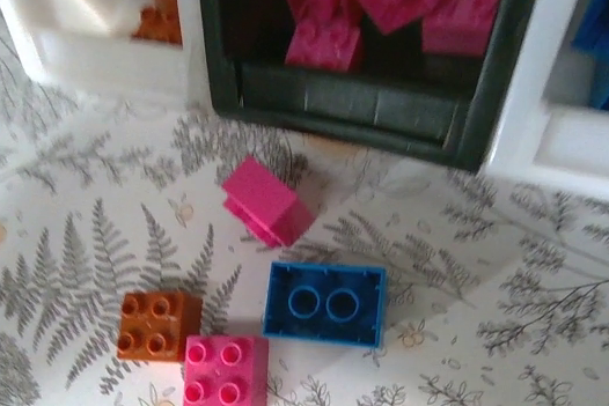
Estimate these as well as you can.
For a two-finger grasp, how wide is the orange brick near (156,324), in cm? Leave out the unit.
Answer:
3.5
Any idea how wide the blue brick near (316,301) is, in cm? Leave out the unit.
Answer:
3.1
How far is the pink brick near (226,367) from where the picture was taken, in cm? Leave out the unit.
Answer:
19.1
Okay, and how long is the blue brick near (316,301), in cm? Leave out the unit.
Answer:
4.8
